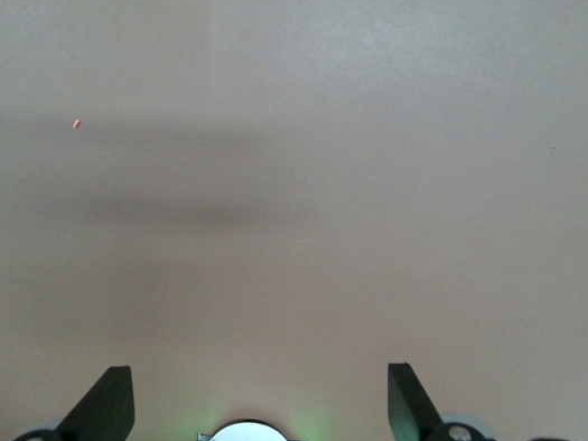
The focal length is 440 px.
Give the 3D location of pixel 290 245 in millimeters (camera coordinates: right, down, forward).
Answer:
(-5, 37, 640)

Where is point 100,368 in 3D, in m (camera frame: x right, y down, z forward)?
(-0.320, 0.245, 0.713)

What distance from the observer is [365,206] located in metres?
0.62

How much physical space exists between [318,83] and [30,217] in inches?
18.05

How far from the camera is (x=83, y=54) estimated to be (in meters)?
0.55

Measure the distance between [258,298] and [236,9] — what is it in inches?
16.02

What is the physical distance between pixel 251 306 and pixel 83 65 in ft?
1.35

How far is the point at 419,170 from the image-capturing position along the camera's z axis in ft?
1.98

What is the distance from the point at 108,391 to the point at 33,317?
2.186ft

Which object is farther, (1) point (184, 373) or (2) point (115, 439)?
(1) point (184, 373)

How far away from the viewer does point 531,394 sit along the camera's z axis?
72.4cm

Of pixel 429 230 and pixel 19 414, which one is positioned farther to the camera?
pixel 19 414

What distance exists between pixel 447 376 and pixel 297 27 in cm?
58.4

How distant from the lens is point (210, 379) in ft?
2.36

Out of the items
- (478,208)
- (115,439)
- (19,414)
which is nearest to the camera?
(115,439)

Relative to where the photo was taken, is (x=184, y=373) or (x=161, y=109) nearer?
(x=161, y=109)

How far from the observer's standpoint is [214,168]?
0.60 metres

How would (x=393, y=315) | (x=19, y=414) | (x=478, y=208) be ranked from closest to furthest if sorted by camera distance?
(x=478, y=208), (x=393, y=315), (x=19, y=414)

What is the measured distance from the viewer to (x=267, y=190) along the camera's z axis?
0.61 metres

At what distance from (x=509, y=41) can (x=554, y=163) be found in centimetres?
18.1

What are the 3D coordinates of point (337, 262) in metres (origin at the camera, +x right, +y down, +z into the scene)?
(0.065, 0.062, 0.648)

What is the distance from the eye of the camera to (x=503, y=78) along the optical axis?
1.846 feet

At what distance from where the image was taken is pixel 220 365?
0.71 meters
